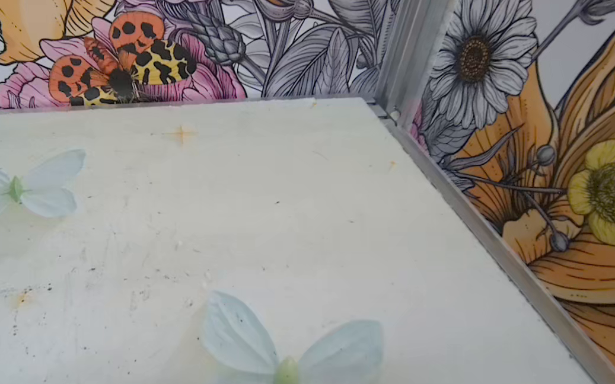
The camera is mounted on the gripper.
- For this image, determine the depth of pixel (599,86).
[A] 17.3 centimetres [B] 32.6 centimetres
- B
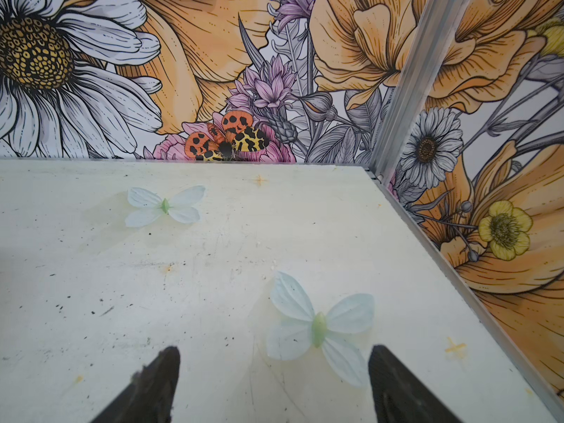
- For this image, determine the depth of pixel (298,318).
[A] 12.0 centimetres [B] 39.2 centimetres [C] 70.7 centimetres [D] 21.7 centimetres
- D
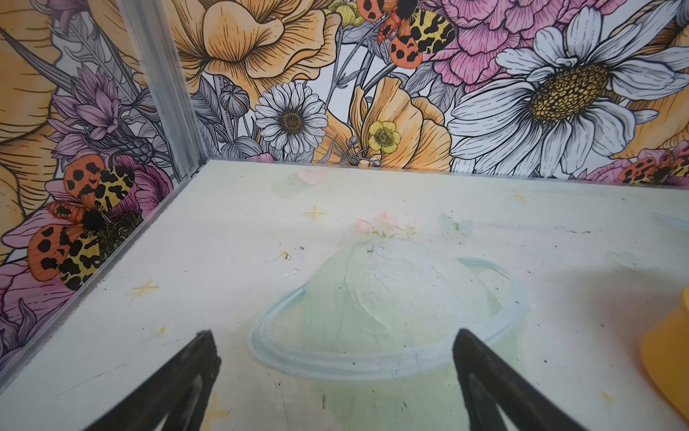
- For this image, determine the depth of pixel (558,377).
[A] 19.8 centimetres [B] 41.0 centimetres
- A
